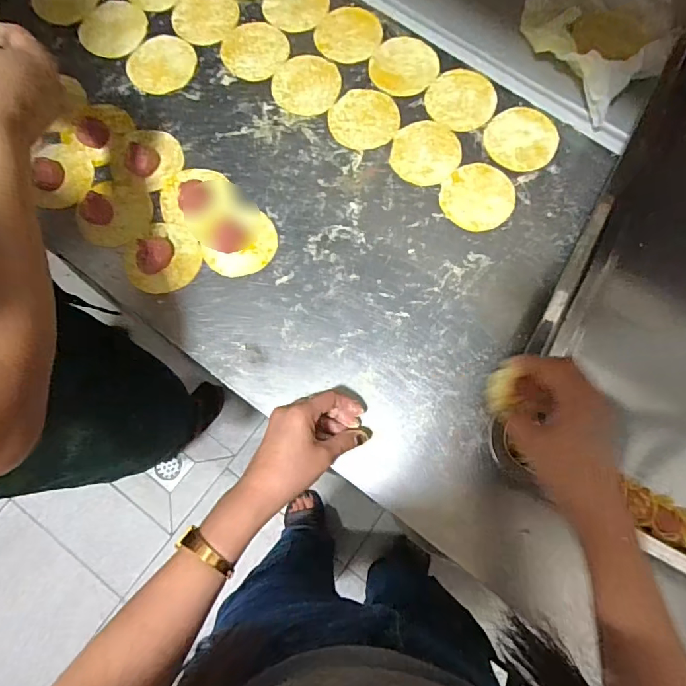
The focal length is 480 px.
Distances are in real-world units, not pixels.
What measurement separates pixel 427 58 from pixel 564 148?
7.85 inches

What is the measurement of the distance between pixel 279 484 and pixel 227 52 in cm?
52.4

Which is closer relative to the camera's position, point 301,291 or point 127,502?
point 301,291

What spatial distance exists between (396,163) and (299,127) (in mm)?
124

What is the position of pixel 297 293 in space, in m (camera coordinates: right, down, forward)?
(-0.049, -0.053, 0.527)

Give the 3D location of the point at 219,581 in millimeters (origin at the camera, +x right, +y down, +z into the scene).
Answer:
(-91, 176, 358)

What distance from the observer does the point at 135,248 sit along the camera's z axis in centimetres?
52.4

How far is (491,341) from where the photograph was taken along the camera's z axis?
1.685ft

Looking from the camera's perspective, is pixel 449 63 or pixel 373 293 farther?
pixel 449 63

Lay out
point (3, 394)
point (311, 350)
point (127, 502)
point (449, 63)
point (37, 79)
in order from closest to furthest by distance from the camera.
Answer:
point (3, 394)
point (37, 79)
point (311, 350)
point (449, 63)
point (127, 502)

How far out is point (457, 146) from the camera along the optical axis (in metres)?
0.572

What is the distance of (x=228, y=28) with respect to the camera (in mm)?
606

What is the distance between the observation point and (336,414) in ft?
1.562

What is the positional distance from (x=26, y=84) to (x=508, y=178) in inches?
18.62

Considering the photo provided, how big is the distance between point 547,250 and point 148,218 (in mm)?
448

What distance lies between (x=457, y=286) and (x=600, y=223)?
154mm

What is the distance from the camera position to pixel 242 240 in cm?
54.2

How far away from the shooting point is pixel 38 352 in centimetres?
33.9

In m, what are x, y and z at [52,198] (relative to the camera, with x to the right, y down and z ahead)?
(-0.326, -0.162, 0.544)

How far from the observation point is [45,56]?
15.54 inches

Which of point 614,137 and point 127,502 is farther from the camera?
point 127,502

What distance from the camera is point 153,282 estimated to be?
0.534 m

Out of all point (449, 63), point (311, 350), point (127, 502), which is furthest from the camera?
point (127, 502)
